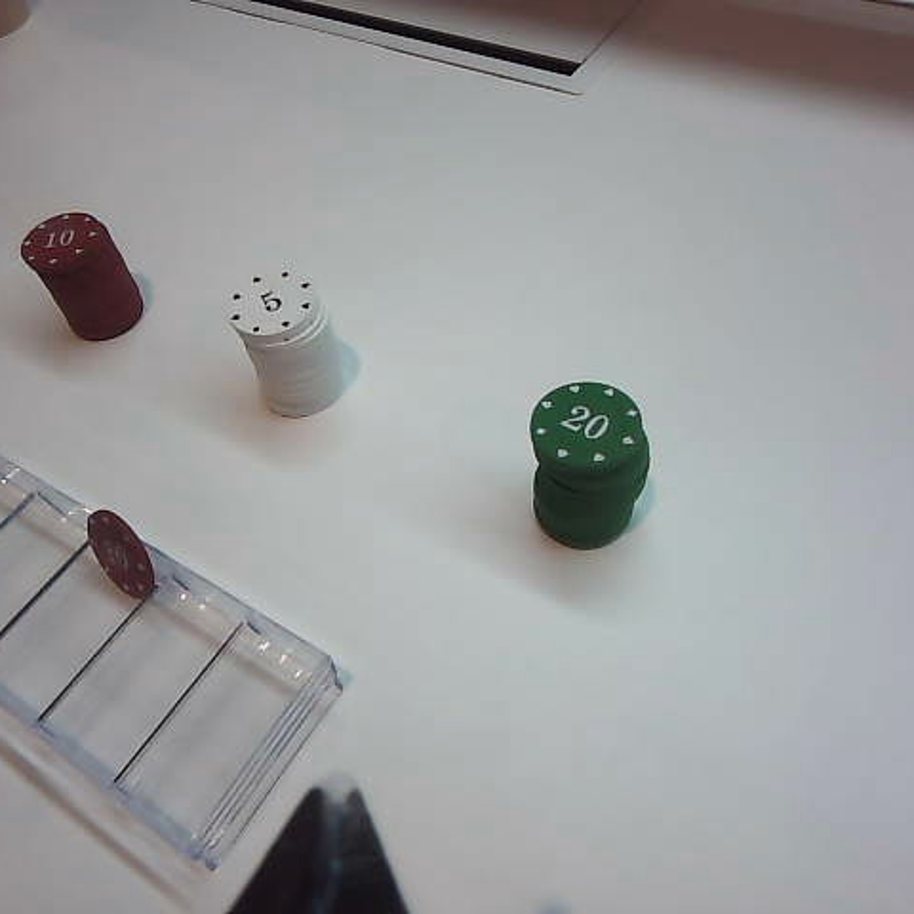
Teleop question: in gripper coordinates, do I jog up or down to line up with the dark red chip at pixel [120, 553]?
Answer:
down
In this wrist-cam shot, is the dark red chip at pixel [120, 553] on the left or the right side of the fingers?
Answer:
left
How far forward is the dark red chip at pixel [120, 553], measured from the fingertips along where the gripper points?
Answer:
20 cm
